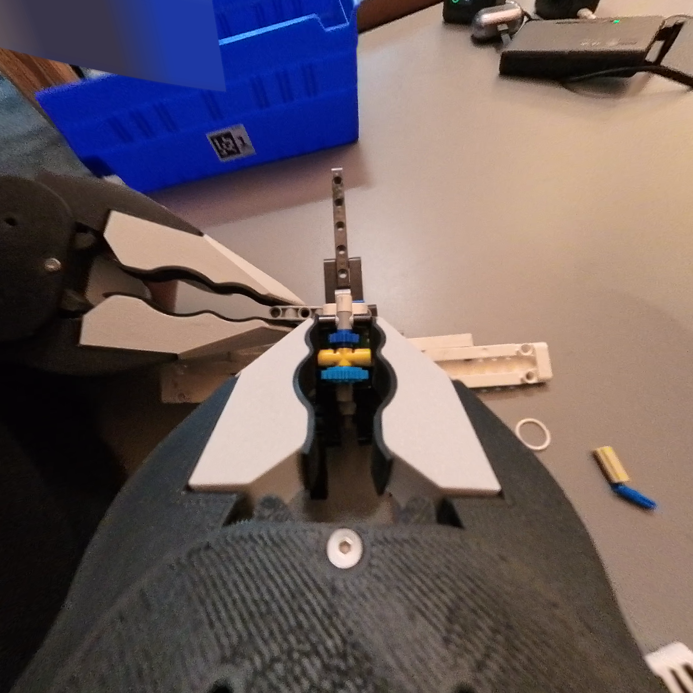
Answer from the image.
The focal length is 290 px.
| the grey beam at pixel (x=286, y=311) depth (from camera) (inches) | 6.3 |
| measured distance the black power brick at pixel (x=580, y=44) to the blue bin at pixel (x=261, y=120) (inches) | 12.8 |
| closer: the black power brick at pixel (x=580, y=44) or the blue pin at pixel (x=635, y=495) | blue pin |
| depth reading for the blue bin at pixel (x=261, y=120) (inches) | 11.3 |
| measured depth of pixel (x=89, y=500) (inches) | 6.4 |
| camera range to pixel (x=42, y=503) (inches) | 5.4 |
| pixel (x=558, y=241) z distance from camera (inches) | 8.7 |
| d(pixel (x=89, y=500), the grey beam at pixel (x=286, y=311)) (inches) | 6.0 |
